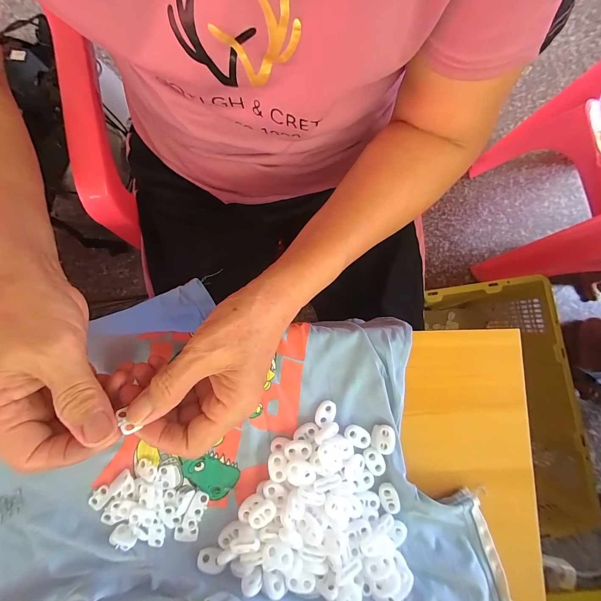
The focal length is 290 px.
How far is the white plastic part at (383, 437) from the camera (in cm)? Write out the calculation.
Edges: (383, 424), (383, 455)
Actual size ≈ 2.6 cm
Size in pixels = 455 - 424 = 31 px
Distance from the camera = focal length × actual size / size in pixels = 290 × 2.6 / 31 = 24.3 cm
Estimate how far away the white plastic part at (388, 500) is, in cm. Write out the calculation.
Edges: (385, 482), (393, 514)
Actual size ≈ 2.7 cm
Size in pixels = √((393 - 385)² + (514 - 482)²) = 33 px
Distance from the camera = focal length × actual size / size in pixels = 290 × 2.7 / 33 = 23.7 cm
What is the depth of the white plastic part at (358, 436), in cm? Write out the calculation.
Edges: (347, 426), (368, 446)
Actual size ≈ 2.5 cm
Size in pixels = √((368 - 347)² + (446 - 426)²) = 29 px
Distance from the camera = focal length × actual size / size in pixels = 290 × 2.5 / 29 = 25.0 cm
